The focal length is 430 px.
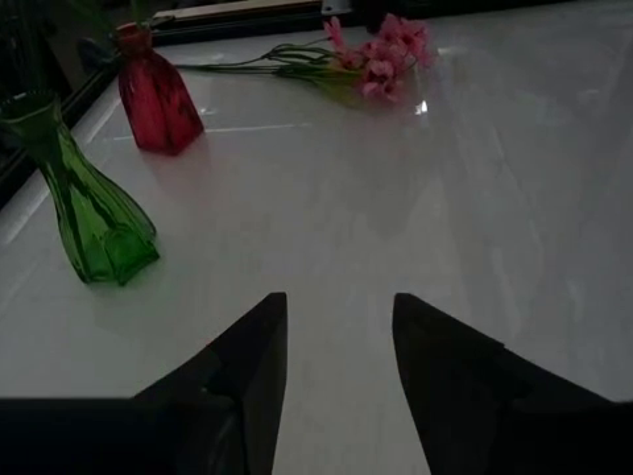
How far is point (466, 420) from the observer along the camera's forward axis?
0.070 metres

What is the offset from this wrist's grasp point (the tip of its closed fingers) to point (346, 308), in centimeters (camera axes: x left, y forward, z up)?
(-1.1, 15.8, -2.4)

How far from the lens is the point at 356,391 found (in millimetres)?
230

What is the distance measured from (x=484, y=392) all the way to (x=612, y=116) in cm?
41.2

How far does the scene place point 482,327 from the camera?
0.248m

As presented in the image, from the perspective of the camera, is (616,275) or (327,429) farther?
(616,275)

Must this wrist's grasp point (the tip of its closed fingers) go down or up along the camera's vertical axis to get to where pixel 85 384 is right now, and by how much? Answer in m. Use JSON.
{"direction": "down", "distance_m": 0.068}

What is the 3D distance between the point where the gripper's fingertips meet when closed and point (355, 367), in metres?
0.140

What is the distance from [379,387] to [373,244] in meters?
0.106

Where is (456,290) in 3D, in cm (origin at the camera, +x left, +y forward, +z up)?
(-8.7, 26.8, -3.3)

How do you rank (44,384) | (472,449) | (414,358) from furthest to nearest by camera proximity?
(44,384) > (414,358) > (472,449)

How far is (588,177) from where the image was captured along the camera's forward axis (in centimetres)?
32.7

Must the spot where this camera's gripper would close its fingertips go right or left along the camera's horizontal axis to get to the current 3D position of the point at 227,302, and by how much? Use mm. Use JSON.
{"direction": "left", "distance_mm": 67}

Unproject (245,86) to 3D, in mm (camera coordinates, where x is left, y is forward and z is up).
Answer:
(84, 505, 179)

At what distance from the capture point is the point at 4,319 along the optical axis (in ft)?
0.956

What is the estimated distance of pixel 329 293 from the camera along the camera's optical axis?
0.278m

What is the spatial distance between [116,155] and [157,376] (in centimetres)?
26.9

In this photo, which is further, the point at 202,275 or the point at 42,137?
the point at 202,275

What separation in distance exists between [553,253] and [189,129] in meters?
0.333

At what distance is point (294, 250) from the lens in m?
0.308

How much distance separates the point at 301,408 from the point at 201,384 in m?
0.180

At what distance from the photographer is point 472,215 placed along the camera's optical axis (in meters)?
0.312

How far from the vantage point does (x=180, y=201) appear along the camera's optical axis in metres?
0.364

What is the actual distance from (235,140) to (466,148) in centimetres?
21.6

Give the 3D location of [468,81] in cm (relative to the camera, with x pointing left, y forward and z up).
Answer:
(-16.0, 45.2, 16.4)

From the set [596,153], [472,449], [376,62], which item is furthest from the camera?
[376,62]
